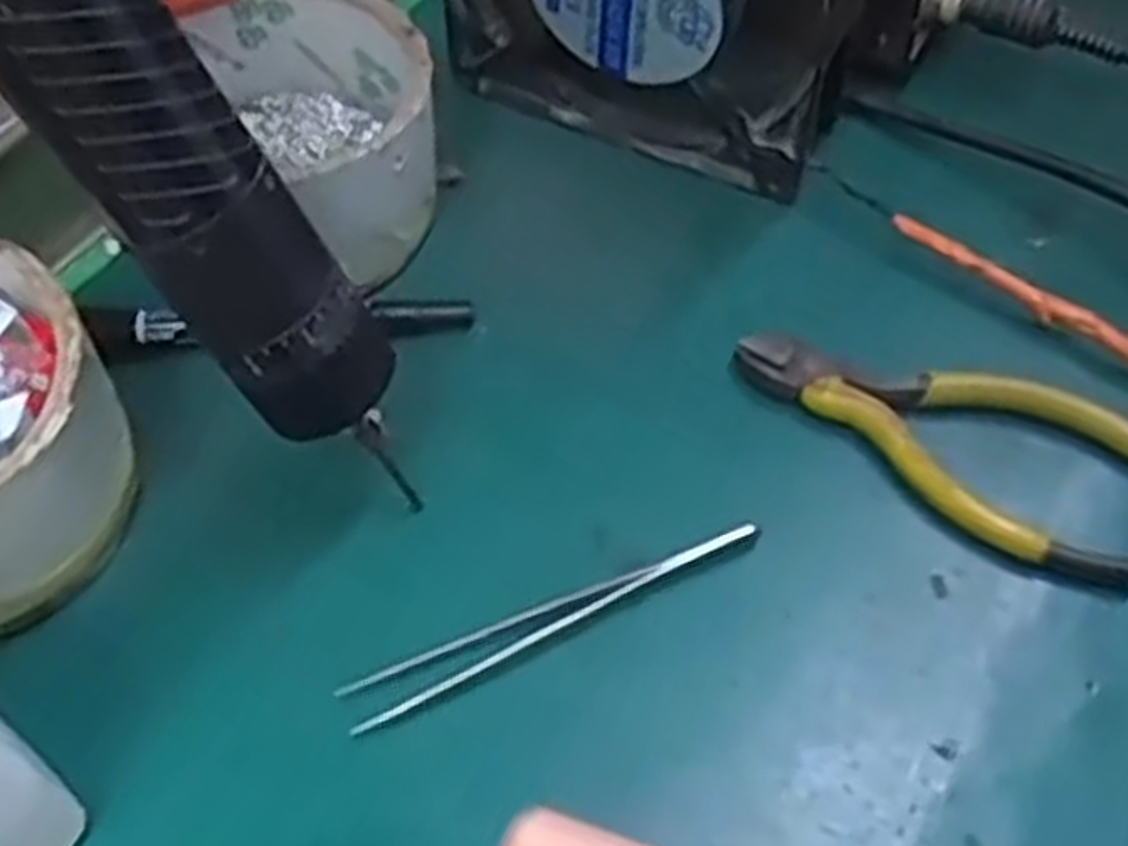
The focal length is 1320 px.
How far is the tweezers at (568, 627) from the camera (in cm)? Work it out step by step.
Edge pixels: (350, 731), (753, 522)
True size across the line of sight: about 10.8 cm
Apparent size = sqrt((753 - 350)^2 + (731 - 522)^2) = 454 px
Depth = focal length * true size / apparent size = 1320 * 10.8 / 454 = 31.4 cm
